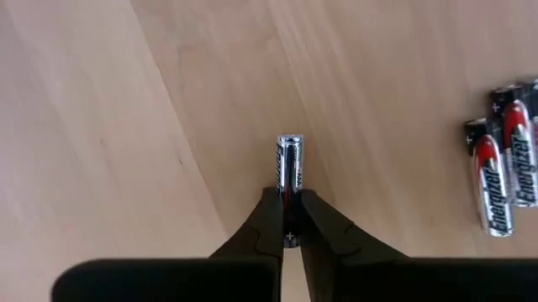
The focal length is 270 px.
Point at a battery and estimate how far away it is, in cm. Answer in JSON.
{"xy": [482, 128], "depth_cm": 8.1}
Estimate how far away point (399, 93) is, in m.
0.085
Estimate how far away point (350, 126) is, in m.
0.088
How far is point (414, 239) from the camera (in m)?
0.095
